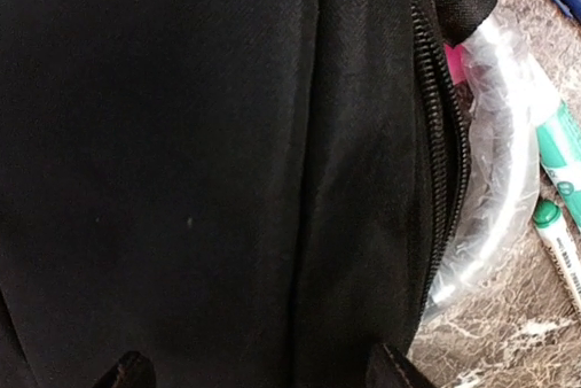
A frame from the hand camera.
Query: To move the teal marker at column 578, row 171 farther from the frame's centre, would a left or right pan of the camera help?
Result: Left.
Query: Compared with the green-capped pen at column 574, row 286, does the pale curved handle at column 492, row 194 have more room between it and the photo's bottom edge?
Result: Yes.
Query: If the gripper moves right in the camera's view, relative to the pale curved handle at column 492, row 194 is it heading toward it or away from it?
Result: Toward it.
Query: Is there more horizontal room between the teal marker at column 578, row 171 and the left edge of the photo than between it and the right edge?
Result: Yes.
Query: With y measured downward from the top of the image, whose center has the higher y number, the pale curved handle at column 492, row 194 or the green-capped pen at column 574, row 286?
Result: The green-capped pen.
